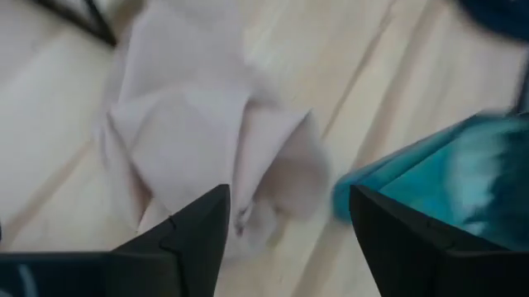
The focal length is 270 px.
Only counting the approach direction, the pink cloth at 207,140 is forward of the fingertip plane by 79 mm.
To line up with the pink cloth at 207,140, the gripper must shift left.
